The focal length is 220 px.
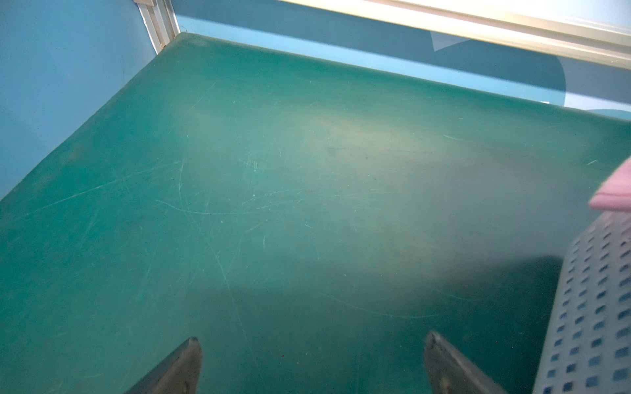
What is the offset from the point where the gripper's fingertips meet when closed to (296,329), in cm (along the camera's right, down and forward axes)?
(-1.0, 2.2, 4.4)

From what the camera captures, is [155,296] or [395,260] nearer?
[155,296]

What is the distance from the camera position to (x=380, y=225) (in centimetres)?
18.5

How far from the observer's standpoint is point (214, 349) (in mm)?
126

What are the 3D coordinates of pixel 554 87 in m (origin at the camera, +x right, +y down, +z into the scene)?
(0.361, -0.164, 0.330)

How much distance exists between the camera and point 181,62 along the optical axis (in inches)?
11.14

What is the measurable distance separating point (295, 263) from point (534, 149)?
1.059 feet

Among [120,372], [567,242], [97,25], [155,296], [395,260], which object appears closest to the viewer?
[120,372]

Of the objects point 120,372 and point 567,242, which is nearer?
point 120,372

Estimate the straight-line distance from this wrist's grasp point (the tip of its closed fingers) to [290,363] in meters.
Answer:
0.050

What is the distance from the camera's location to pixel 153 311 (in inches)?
5.24

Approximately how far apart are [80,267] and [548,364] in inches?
11.86

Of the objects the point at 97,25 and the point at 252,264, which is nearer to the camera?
the point at 252,264

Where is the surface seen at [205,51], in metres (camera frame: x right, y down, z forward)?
(-0.148, -0.197, 0.304)

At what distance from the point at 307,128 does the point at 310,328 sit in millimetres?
182

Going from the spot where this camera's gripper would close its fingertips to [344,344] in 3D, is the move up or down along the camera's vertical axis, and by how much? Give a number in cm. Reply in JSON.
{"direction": "down", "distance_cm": 3.0}

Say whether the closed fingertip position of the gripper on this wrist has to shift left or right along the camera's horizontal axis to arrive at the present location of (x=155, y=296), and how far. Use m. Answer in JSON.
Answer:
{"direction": "left", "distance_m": 0.098}

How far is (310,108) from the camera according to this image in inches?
10.24

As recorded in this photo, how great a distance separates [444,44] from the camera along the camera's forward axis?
0.306 meters

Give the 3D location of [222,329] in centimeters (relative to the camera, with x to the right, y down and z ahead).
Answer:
(-5.4, 7.0, 13.3)

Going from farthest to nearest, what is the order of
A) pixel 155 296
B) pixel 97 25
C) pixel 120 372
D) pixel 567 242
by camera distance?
pixel 97 25 > pixel 567 242 > pixel 155 296 > pixel 120 372

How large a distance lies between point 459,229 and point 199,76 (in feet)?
1.066

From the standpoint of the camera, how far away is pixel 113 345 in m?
0.122

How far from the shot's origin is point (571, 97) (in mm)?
337

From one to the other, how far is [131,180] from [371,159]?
0.214 m

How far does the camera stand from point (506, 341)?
148 mm

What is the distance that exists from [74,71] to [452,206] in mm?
405
